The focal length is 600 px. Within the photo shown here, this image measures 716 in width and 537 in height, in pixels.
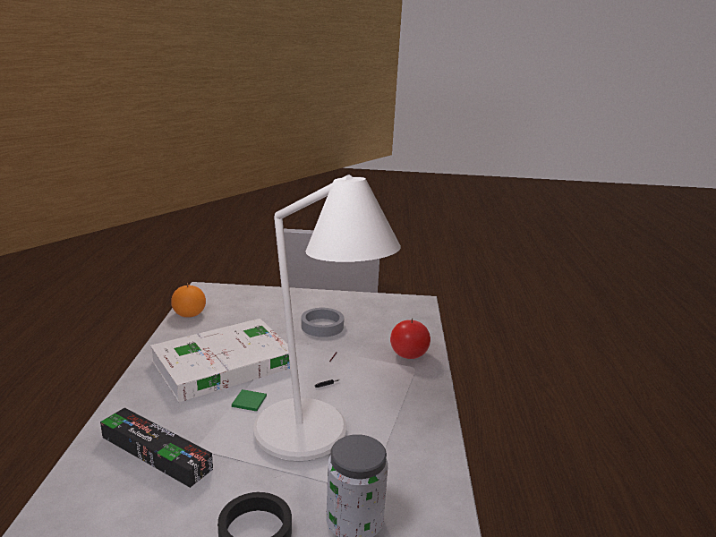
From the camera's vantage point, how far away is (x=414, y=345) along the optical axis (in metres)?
1.181

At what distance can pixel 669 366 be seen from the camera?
2.446 meters

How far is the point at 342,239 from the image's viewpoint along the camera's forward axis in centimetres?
72.3

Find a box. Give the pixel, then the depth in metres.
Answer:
(157, 447), 0.892 metres

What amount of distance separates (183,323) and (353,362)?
1.313 ft

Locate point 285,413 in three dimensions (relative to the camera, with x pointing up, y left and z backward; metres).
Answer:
(-0.244, 0.123, -1.002)

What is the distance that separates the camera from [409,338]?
46.49 inches

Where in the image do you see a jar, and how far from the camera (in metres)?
(356,486), 0.745 metres

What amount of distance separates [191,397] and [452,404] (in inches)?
18.40

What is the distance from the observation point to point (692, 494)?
176.8 centimetres

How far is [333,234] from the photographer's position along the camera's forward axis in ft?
2.390

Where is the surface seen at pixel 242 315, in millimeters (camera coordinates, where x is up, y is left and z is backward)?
(-108, 265, -1365)

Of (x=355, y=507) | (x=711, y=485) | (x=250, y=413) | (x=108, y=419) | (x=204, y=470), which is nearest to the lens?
(x=355, y=507)

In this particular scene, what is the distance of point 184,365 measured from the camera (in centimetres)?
109.4

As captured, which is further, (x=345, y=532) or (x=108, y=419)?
(x=108, y=419)

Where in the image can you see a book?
(220,358)

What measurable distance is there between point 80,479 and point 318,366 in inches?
18.24

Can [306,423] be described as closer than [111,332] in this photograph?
Yes

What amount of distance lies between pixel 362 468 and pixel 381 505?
0.075m

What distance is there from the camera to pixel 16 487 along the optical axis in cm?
167.2

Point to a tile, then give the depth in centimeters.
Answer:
(249, 400), 105.3 centimeters
